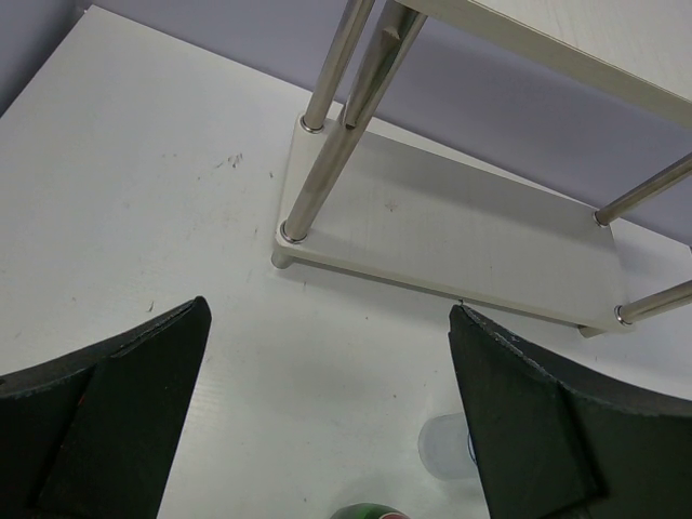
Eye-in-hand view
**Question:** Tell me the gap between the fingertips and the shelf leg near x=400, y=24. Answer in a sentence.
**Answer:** The distance from the fingertips to the shelf leg near x=400, y=24 is 17.7cm.

